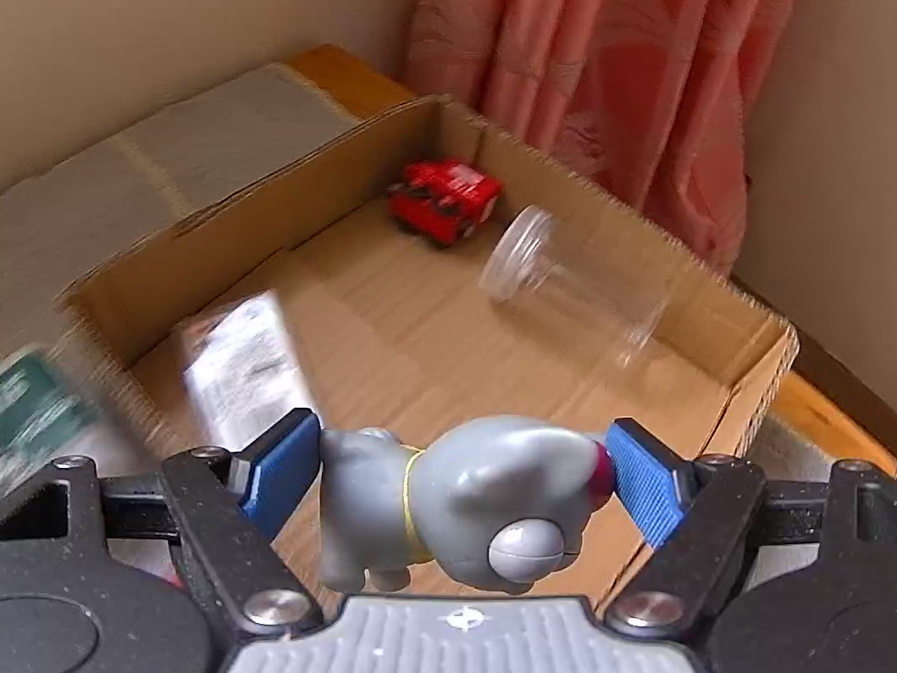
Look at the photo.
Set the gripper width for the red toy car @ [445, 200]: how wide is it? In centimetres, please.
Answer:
About 5.4 centimetres.
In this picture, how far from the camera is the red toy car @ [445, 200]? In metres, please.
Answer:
About 0.350 metres.
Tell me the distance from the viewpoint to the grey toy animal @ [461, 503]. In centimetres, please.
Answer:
About 10.9 centimetres.
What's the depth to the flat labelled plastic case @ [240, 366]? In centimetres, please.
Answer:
About 27.9 centimetres.
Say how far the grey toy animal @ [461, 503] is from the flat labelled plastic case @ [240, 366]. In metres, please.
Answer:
About 0.199 metres.
